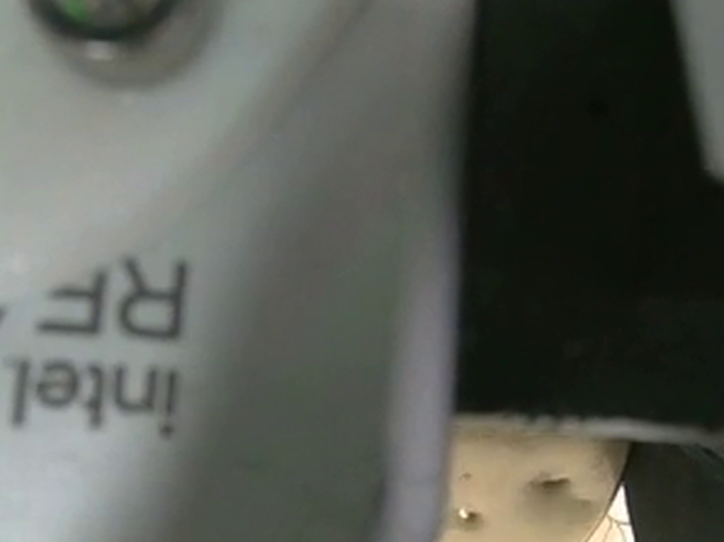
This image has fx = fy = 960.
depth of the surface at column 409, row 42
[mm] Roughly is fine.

Approx. 29 mm

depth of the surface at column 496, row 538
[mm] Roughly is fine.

Approx. 146 mm

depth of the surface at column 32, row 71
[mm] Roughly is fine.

Approx. 28 mm

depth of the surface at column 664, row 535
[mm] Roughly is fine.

Approx. 129 mm

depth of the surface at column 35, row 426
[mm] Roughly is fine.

Approx. 29 mm

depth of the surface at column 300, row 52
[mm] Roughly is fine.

Approx. 28 mm

